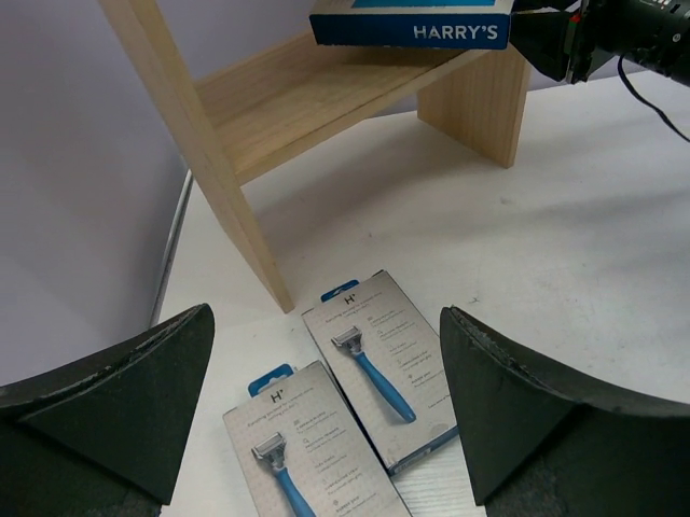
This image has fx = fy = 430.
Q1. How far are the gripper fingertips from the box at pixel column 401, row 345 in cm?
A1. 29.9

